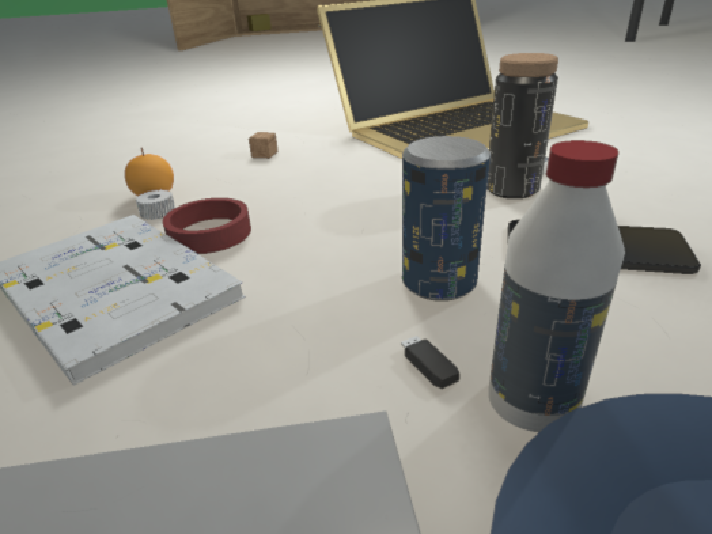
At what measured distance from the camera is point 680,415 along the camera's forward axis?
11.48 inches

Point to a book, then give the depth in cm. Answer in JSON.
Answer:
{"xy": [112, 294], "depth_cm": 42.8}

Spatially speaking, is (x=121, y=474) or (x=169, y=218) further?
(x=169, y=218)

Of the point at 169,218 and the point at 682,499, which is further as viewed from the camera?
the point at 169,218

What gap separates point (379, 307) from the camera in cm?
42.0

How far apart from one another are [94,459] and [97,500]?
0.026 m

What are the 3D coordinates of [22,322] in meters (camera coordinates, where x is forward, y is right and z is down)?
(0.426, -0.287, 0.048)

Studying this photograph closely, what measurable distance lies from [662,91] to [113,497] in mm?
1126

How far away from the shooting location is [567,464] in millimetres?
267

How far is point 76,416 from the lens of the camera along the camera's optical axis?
1.079ft

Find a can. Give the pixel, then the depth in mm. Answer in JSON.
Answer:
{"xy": [443, 215], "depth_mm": 380}

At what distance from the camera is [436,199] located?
14.74 inches

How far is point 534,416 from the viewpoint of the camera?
29.5 cm

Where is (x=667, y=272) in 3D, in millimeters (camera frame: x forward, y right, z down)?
(443, 272, 5)

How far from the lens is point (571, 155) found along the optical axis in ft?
0.772

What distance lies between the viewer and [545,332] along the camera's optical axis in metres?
0.265

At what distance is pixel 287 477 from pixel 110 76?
5.106 feet

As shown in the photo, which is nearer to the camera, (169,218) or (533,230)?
(533,230)

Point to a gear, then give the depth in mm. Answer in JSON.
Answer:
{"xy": [155, 204], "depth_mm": 587}

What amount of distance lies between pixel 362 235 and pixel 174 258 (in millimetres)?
190
